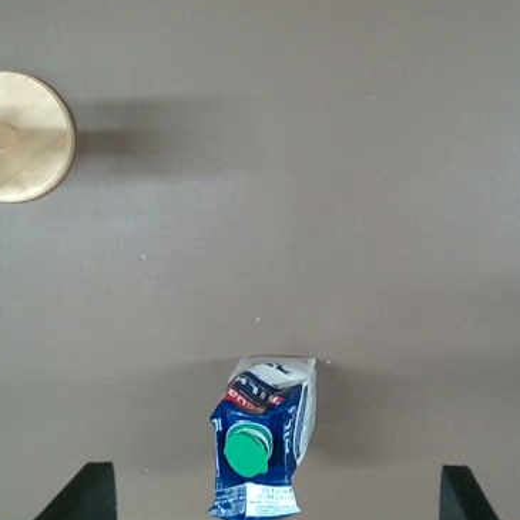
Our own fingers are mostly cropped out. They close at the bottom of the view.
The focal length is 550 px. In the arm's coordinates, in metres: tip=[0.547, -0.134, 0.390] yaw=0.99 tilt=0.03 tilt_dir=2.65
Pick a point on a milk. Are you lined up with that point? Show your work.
Milk: at (261, 442)
Where the gripper would land: (304, 329)
Error right in the picture ~ -0.026 m
Error up in the picture ~ -0.051 m
Picture right, in the arm's axes = (cos(yaw), sin(yaw)) = (cos(0.99), sin(0.99)) = (0.549, 0.836)
Picture up, in the arm's axes = (-sin(yaw), cos(yaw)) = (-0.836, 0.549)
Move = error right * picture right + error up * picture up = -0.026 * (0.549, 0.836) + (-0.051) * (-0.836, 0.549) = (0.028, -0.050) m
Target = tip + move = (0.547, -0.134) + (0.028, -0.050) = (0.575, -0.184) m
Distance to move = sqrt(0.028**2 + (-0.050)**2) = 0.057 m
Lined up (within 0.02 m)? 0.057 >= 0.02, so no
